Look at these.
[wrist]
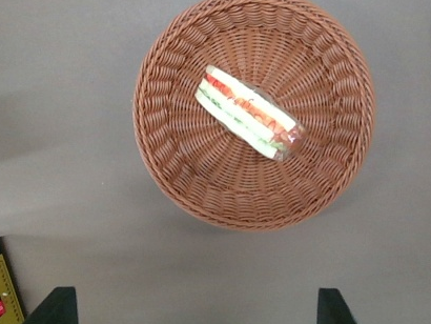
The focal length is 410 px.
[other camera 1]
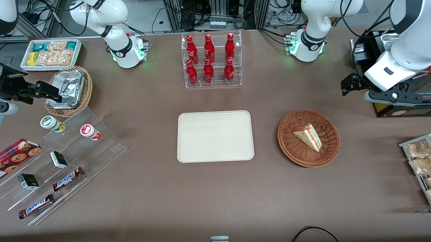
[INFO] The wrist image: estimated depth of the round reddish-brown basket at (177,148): 55.0 centimetres
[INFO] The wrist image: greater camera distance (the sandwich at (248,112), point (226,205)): point (226,205)
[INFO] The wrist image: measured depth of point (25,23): 54.0 centimetres
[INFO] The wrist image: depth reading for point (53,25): 53.9 centimetres
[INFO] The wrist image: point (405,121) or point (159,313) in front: point (405,121)
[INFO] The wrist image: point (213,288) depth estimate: 61.0 centimetres
